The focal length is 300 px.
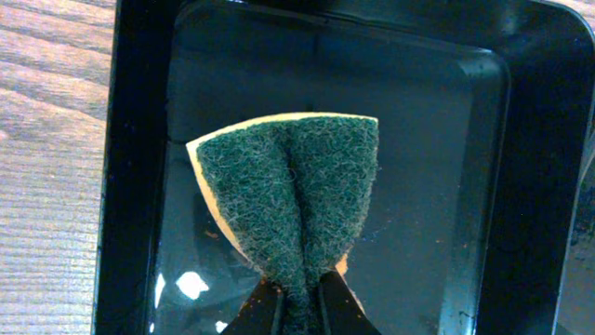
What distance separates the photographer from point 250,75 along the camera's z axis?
0.14 m

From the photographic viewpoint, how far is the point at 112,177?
0.10 m

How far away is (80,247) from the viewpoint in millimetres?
137

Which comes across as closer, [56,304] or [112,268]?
[112,268]

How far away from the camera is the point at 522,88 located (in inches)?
6.16

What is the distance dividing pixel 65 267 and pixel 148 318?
4.4 centimetres

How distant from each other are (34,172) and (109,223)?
0.198ft

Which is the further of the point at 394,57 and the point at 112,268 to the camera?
the point at 394,57

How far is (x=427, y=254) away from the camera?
165 millimetres

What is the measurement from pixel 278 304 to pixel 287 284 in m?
0.01

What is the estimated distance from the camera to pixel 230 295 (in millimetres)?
149

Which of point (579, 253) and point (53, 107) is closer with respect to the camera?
point (53, 107)

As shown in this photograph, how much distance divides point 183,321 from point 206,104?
0.10 m

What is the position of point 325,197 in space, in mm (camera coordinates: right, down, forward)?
(7, 8, 85)

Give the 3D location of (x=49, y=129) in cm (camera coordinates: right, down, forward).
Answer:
(-11.0, -1.7, 13.1)

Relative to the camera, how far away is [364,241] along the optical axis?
15.8 cm

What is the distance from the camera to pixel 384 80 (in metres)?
0.15
